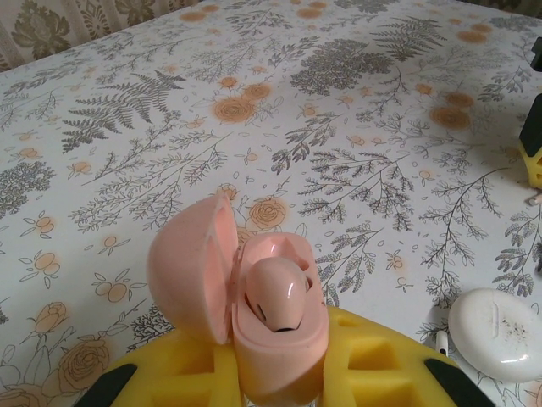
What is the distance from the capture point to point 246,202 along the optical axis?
0.258 metres

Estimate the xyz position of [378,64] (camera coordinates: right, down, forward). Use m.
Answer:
(0.129, -0.174, 0.407)

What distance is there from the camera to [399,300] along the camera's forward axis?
0.205 metres

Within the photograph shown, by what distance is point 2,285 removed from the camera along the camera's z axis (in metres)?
0.212

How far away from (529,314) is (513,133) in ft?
0.688

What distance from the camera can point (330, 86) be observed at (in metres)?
0.372

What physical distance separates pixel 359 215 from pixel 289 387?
19.7cm

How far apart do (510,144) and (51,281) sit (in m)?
0.392

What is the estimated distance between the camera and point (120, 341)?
7.44 inches

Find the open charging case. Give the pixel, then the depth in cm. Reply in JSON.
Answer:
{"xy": [284, 352], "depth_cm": 6.1}

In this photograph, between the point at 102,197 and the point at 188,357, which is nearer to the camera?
the point at 188,357

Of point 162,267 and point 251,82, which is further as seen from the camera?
point 251,82

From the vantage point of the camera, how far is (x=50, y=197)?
0.262 metres

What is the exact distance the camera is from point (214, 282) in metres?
0.067

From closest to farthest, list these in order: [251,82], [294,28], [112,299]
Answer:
[112,299], [251,82], [294,28]

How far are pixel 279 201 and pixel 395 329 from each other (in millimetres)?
121

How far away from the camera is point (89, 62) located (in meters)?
0.411

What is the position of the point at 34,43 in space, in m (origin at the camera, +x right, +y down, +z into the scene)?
(-0.305, -0.204, 0.416)
